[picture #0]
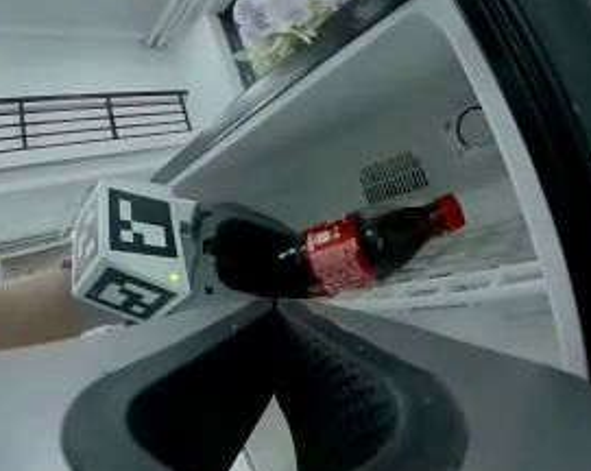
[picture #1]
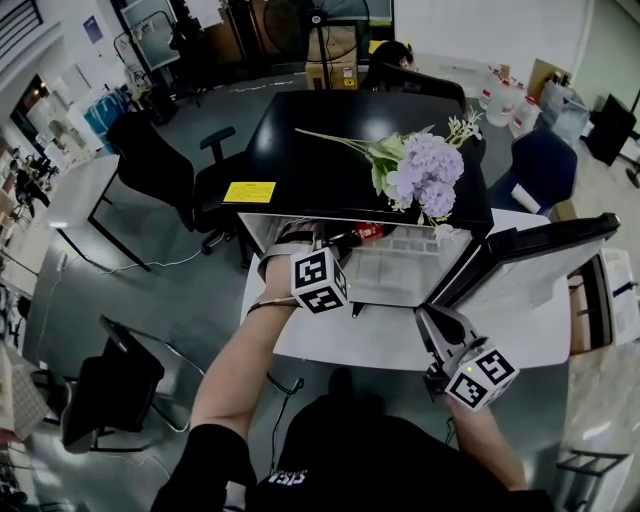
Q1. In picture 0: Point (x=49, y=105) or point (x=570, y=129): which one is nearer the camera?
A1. point (x=570, y=129)

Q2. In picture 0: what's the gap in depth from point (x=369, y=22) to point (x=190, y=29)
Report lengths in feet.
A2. approximately 13.4 ft

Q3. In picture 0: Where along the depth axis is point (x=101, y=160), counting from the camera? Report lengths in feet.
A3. approximately 12.3 ft

